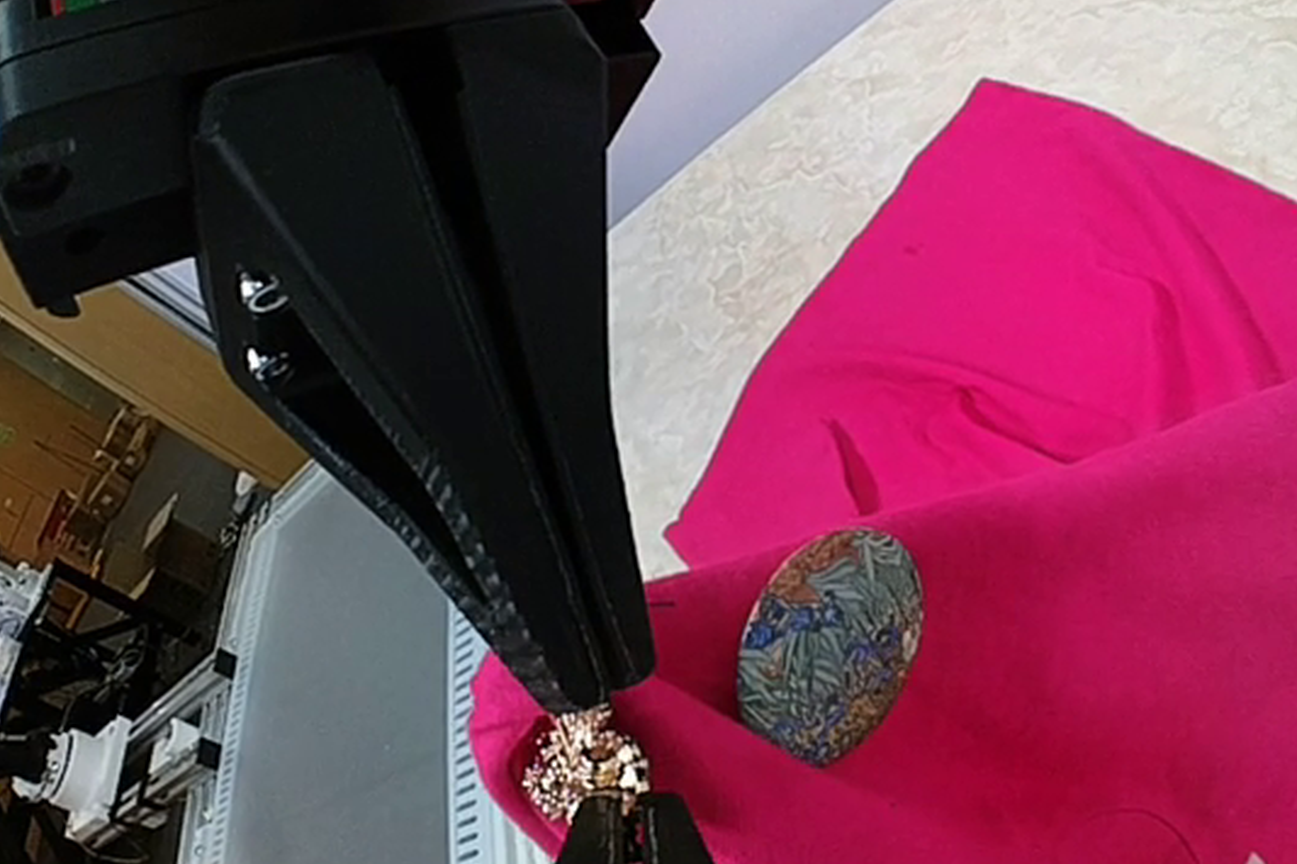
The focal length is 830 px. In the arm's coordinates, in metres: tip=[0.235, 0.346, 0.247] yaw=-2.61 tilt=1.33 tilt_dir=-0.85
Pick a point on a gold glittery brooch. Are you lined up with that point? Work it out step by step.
Gold glittery brooch: at (587, 760)
Where the gripper would land if lowered vertically: (621, 823)
Gap right in the image ≈ 0.000 m
Gap up in the image ≈ 0.007 m
Image right, in the arm's axes = (cos(yaw), sin(yaw)) = (cos(-2.61), sin(-2.61)) = (-0.862, -0.507)
Image up, in the arm's axes = (-sin(yaw), cos(yaw)) = (0.507, -0.862)
Move = gap right · image right + gap up · image up = 0.000 · (-0.862, -0.507) + 0.007 · (0.507, -0.862) = (0.004, -0.006) m
New position = tip + move = (0.235, 0.346) + (0.004, -0.006) = (0.239, 0.340) m
Distance to move = √(0.004² + (-0.006)²) = 0.007 m
Lined up (within 0.02 m)? 0.007 < 0.02, so yes
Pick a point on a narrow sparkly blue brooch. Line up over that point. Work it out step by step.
Narrow sparkly blue brooch: at (831, 643)
Where the gripper would land if lowered vertically: (621, 823)
Gap right in the image ≈ 0.019 m
Gap up in the image ≈ 0.033 m
Image right, in the arm's axes = (cos(yaw), sin(yaw)) = (cos(-2.61), sin(-2.61)) = (-0.862, -0.507)
Image up, in the arm's axes = (-sin(yaw), cos(yaw)) = (0.507, -0.862)
Move = gap right · image right + gap up · image up = 0.019 · (-0.862, -0.507) + 0.033 · (0.507, -0.862) = (0.000, -0.038) m
New position = tip + move = (0.235, 0.346) + (0.000, -0.038) = (0.235, 0.308) m
Distance to move = √(0.000² + (-0.038)²) = 0.038 m
Already lined up (within 0.02 m)? 0.038 ≥ 0.02, so no
